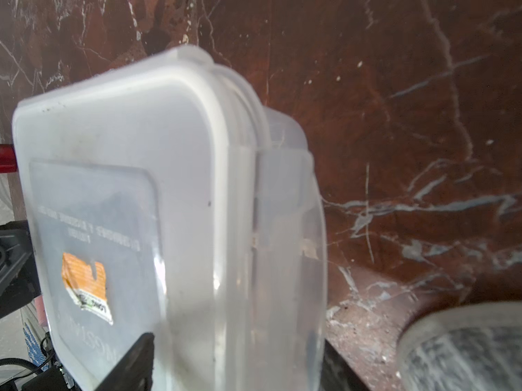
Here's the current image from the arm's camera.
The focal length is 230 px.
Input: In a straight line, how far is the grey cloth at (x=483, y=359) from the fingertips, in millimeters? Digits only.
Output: 92
